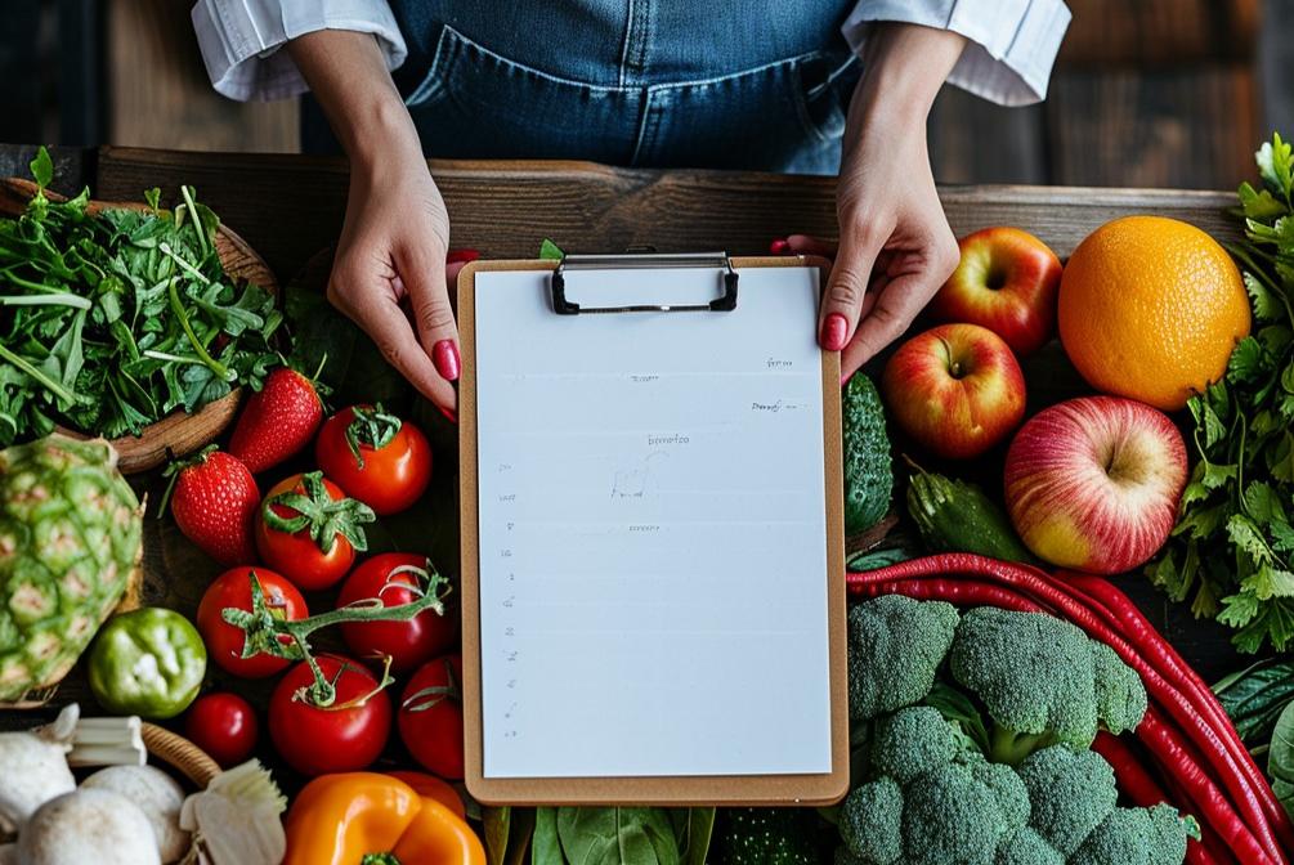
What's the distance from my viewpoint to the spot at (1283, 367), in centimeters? 101
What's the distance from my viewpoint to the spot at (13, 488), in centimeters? 92
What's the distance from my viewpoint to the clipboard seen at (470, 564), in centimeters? 97
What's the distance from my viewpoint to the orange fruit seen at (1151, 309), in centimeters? 99
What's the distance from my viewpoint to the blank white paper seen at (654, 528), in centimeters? 97
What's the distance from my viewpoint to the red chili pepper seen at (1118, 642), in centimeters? 100
